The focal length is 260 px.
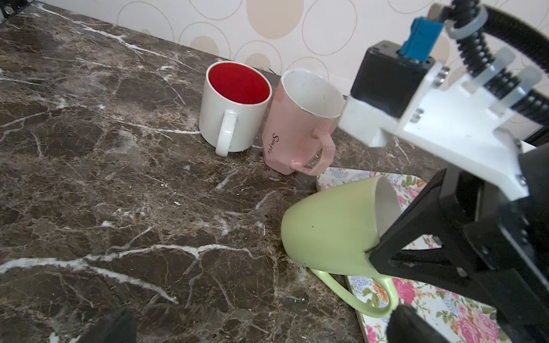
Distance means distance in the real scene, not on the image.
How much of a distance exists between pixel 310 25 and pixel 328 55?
72 millimetres

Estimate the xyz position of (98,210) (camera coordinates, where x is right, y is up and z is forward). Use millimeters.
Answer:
(-176, -37, 248)

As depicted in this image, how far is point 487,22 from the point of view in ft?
0.40

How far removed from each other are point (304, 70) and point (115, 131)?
0.799ft

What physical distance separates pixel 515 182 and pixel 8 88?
470mm

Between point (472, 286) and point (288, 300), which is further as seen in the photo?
point (288, 300)

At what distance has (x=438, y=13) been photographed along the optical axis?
12.4 centimetres

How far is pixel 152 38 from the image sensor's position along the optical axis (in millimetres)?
455

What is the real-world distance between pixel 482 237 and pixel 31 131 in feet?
1.30

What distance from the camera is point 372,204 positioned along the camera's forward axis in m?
0.21

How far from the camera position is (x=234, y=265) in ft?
0.87

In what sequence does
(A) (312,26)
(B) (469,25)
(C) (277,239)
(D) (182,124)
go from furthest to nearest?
(A) (312,26) > (D) (182,124) > (C) (277,239) > (B) (469,25)

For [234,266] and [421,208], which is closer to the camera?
[421,208]

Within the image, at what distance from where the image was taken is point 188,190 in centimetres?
29.8

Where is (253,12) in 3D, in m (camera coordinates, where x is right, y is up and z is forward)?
(-0.041, 0.276, 0.484)

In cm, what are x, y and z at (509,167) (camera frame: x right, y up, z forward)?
(10.6, 0.2, 12.4)

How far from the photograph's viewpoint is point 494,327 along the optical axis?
33.1 cm

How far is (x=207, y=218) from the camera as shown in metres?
0.28

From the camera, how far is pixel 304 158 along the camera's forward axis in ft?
1.05

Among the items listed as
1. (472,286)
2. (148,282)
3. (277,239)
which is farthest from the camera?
(277,239)

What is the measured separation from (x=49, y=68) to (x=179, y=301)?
0.34m

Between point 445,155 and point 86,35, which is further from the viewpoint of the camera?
point 86,35

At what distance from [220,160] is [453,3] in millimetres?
274
